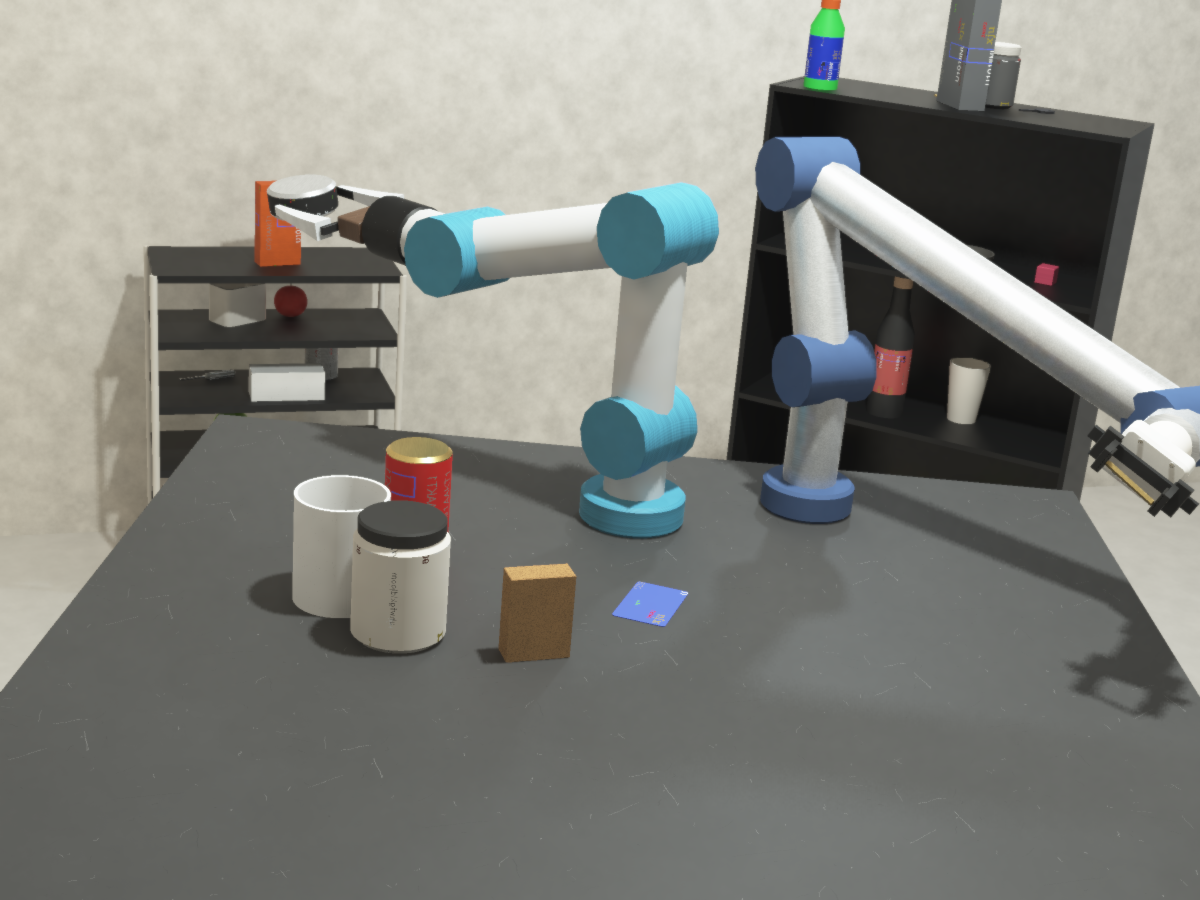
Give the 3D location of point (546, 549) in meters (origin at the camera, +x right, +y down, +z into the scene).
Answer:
(-0.056, 0.105, 1.730)

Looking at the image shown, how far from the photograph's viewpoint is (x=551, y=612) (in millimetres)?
1484

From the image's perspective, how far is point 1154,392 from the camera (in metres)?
1.584

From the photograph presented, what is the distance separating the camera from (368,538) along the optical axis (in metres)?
1.457

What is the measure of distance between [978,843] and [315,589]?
0.642m

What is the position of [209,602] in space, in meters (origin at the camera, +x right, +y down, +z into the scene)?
(-0.369, 0.144, 1.553)

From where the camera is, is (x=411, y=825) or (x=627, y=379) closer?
(x=411, y=825)

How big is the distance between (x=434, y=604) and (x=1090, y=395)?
27.01 inches

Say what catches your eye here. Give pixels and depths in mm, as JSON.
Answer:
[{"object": "card", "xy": [650, 604], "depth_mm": 1624}, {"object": "jar", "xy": [400, 576], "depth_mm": 1455}]

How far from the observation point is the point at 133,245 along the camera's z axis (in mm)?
3648

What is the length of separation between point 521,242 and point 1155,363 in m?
3.278

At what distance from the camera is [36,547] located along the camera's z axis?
12.319 feet

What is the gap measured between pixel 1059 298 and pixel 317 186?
1143 millimetres

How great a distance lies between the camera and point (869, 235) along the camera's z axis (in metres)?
1.766

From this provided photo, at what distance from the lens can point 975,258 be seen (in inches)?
67.46

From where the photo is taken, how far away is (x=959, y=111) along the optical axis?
2464mm

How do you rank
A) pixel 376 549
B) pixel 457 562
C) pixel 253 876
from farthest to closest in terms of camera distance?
pixel 457 562 > pixel 376 549 > pixel 253 876

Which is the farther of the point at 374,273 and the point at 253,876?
the point at 374,273
